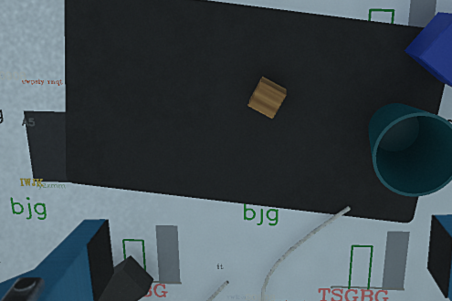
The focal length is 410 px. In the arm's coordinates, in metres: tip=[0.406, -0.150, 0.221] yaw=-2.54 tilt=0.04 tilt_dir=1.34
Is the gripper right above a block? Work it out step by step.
Block: pixel (268, 98)
Going straight down, the gripper lands at: (278, 75)
Gap right in the picture ≈ -0.010 m
Gap up in the picture ≈ -0.017 m
Picture right, in the arm's axes = (cos(yaw), sin(yaw)) = (cos(-2.54), sin(-2.54)) = (-0.824, -0.566)
Picture up, in the arm's axes = (-sin(yaw), cos(yaw)) = (0.566, -0.824)
Move = gap right * picture right + gap up * picture up = -0.010 * (-0.824, -0.566) + (-0.017) * (0.566, -0.824) = (-0.001, 0.020) m
Target = tip + move = (0.406, -0.150) + (-0.001, 0.020) = (0.405, -0.130) m
Distance to move = sqrt((-0.001)^2 + 0.020^2) = 0.02002 m
Lined up (within 0.02 m)? 0.02002 >= 0.02, so no
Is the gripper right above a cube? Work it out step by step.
Cube: pixel (450, 49)
Going straight down, the gripper lands at: (278, 75)
Gap right in the picture ≈ 0.159 m
Gap up in the picture ≈ 0.033 m
Picture right, in the arm's axes = (cos(yaw), sin(yaw)) = (cos(-2.54), sin(-2.54)) = (-0.824, -0.566)
Picture up, in the arm's axes = (-sin(yaw), cos(yaw)) = (0.566, -0.824)
Move = gap right * picture right + gap up * picture up = 0.159 * (-0.824, -0.566) + 0.033 * (0.566, -0.824) = (-0.112, -0.117) m
Target = tip + move = (0.406, -0.150) + (-0.112, -0.117) = (0.294, -0.267) m
Distance to move = sqrt((-0.112)^2 + (-0.117)^2) = 0.162 m
Lined up (within 0.02 m)? 0.162 >= 0.02, so no
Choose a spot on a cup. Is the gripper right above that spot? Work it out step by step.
Cup: pixel (414, 150)
Going straight down, the gripper lands at: (278, 75)
Gap right in the picture ≈ 0.145 m
Gap up in the picture ≈ -0.080 m
Picture right, in the arm's axes = (cos(yaw), sin(yaw)) = (cos(-2.54), sin(-2.54)) = (-0.824, -0.566)
Picture up, in the arm's axes = (-sin(yaw), cos(yaw)) = (0.566, -0.824)
Move = gap right * picture right + gap up * picture up = 0.145 * (-0.824, -0.566) + (-0.080) * (0.566, -0.824) = (-0.165, -0.016) m
Target = tip + move = (0.406, -0.150) + (-0.165, -0.016) = (0.241, -0.166) m
Distance to move = sqrt((-0.165)^2 + (-0.016)^2) = 0.166 m
Lined up (within 0.02 m)? 0.166 >= 0.02, so no
